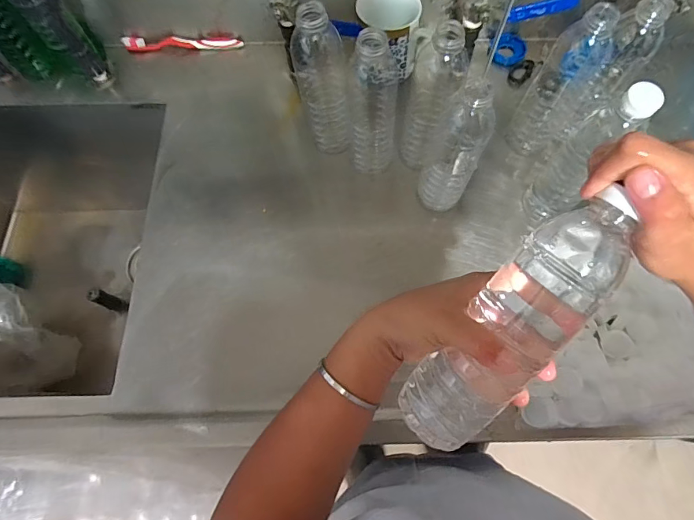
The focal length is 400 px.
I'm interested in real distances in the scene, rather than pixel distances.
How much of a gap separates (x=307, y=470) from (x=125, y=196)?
34.73 inches

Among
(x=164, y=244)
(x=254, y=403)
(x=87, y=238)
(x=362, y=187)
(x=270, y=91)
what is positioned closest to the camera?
(x=254, y=403)

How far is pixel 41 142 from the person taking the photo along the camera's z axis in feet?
2.866

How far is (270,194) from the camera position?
57.7 centimetres

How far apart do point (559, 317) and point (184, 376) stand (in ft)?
1.380

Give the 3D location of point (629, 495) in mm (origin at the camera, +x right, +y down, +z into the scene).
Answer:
(839, 699, 1150)

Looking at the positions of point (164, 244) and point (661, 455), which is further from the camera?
point (661, 455)

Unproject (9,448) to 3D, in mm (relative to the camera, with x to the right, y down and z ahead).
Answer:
(-387, 217, 480)

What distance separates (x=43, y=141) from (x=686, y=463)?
1886 mm

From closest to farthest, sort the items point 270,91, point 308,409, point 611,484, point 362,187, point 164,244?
point 308,409 → point 164,244 → point 362,187 → point 270,91 → point 611,484

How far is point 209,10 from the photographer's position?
2.061ft

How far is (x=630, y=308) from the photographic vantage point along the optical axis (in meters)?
0.452

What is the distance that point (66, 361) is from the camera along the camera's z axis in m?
0.747

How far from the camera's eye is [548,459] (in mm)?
1184

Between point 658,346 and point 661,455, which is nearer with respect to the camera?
point 658,346

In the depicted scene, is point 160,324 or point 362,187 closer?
point 160,324

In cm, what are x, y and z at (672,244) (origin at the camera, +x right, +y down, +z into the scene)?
(18.1, -0.9, 21.4)

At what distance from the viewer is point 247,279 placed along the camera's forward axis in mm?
542

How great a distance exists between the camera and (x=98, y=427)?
19.36 inches

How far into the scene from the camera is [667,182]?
0.663ft

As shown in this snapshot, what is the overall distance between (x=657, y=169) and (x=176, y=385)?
50.5 centimetres

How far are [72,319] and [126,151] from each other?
377 millimetres

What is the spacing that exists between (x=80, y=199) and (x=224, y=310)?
2.189ft
